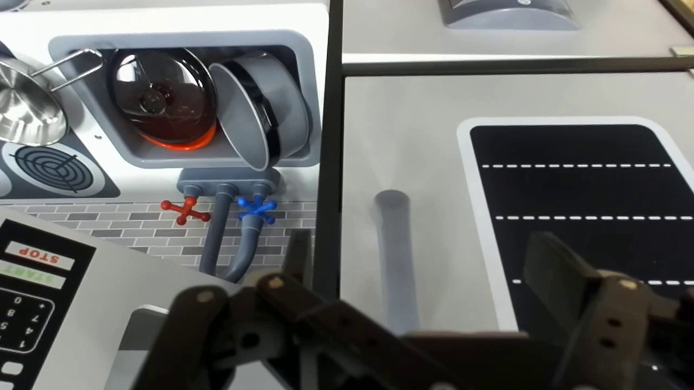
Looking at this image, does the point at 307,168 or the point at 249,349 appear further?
the point at 307,168

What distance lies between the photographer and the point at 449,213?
224 mm

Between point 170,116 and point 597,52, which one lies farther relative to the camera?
point 170,116

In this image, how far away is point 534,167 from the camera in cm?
24.2

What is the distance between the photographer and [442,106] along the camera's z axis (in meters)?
0.28

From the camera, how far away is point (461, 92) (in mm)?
285

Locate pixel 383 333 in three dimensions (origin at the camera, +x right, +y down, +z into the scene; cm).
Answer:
(0.8, 3.0, 8.8)

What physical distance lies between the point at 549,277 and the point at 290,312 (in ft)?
0.32

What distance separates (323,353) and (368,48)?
0.27 m

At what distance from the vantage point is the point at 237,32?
361mm

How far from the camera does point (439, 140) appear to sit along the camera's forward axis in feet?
0.85

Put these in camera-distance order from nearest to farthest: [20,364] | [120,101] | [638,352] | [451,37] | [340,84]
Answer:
1. [638,352]
2. [20,364]
3. [340,84]
4. [451,37]
5. [120,101]

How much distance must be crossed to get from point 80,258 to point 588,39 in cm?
40.1

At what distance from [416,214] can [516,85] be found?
0.14 m

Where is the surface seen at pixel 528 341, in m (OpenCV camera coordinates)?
(0.043, 0.034, 0.095)

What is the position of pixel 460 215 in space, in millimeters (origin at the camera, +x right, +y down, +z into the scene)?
(64, 10, 223)

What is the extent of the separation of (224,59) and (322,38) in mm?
106

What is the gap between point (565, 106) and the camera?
273mm

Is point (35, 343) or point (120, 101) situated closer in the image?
point (35, 343)

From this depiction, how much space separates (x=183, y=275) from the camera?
0.28 m

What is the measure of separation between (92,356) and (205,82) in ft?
0.99

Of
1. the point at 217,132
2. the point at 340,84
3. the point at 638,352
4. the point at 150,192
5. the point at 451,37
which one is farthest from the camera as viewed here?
the point at 150,192

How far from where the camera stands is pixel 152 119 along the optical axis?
45.6 centimetres
